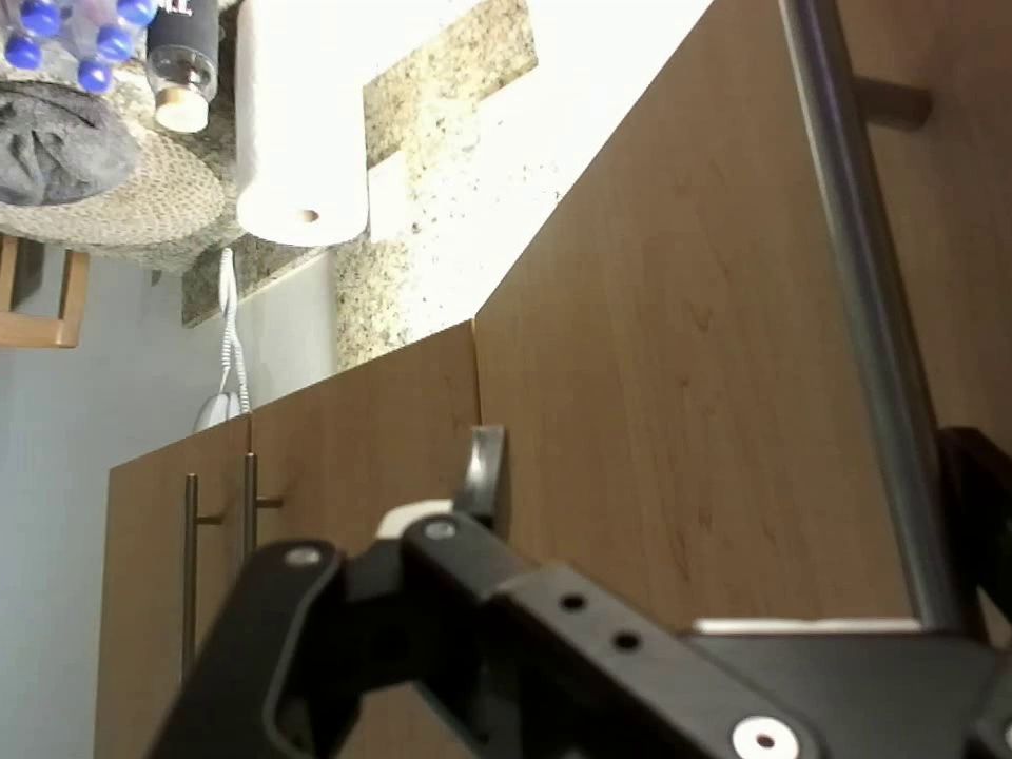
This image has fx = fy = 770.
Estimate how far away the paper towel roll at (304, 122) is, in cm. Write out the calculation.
Physical span ≈ 15.2 cm
Opposite edges: (238, 123), (363, 122)
Span in pixels = √((363 − 238)² + (123 − 122)²) = 125 px
Distance from the camera = focal length × physical span ÷ span in pixels = 770 × 15.2 ÷ 125 = 93.6 cm
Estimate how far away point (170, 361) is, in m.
1.46
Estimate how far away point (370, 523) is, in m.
0.56
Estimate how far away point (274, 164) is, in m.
0.93
